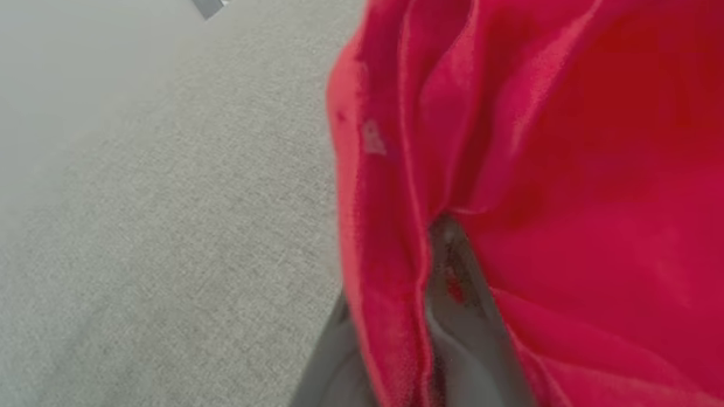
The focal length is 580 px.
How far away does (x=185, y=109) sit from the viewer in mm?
367

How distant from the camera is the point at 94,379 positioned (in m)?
0.247

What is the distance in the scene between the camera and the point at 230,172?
0.943ft

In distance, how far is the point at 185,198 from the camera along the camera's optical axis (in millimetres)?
295

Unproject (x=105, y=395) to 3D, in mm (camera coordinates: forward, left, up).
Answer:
(237, 101, -76)

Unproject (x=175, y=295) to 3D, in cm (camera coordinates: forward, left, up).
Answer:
(24.9, 7.8, -3.8)

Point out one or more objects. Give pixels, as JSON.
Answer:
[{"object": "garment", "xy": [680, 164]}]

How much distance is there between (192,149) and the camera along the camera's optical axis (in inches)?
12.76

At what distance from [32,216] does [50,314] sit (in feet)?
0.351

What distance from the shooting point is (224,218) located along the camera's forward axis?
26.4cm

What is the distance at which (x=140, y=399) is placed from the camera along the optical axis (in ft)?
0.731

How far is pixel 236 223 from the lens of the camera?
0.258m
